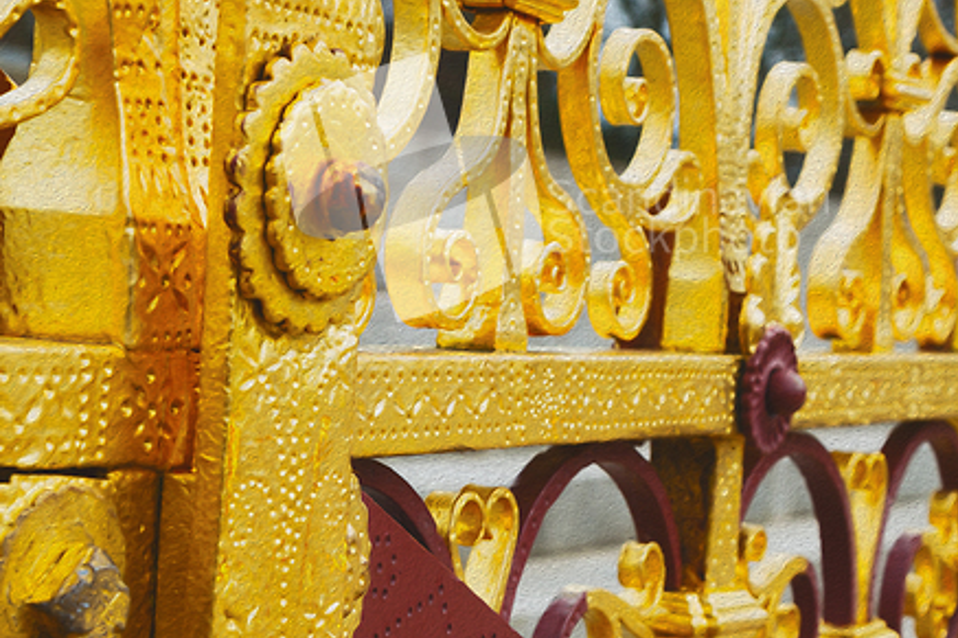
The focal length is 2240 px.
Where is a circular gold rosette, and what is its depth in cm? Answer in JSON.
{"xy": [308, 189], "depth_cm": 108.9}
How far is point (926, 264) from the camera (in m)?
1.86
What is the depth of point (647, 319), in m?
1.56
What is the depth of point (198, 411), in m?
1.10
